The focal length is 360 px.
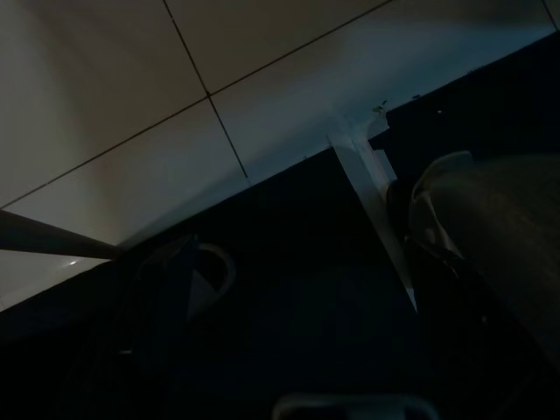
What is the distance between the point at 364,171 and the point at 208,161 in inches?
10.44

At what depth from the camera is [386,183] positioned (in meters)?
0.559

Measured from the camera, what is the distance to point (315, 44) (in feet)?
1.967

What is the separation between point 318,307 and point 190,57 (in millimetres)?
487

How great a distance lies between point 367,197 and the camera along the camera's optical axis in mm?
563

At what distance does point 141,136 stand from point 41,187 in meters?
0.219

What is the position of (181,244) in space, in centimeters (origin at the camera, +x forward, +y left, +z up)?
(9.9, 2.8, -1.0)

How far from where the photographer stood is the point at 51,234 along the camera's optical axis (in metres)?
0.446

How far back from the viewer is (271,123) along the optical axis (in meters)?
0.607

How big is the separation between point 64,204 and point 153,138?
210 millimetres

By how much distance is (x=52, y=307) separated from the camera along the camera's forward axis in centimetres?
64.2

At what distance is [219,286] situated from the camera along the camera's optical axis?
59.4 cm

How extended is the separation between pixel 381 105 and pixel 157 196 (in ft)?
1.354

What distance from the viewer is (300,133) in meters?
0.598

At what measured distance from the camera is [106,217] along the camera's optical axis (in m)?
0.645

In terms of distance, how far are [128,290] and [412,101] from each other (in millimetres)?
577

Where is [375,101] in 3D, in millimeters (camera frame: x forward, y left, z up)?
(580, -152, 177)

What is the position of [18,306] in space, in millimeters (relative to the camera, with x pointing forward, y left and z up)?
(656, 486, -179)
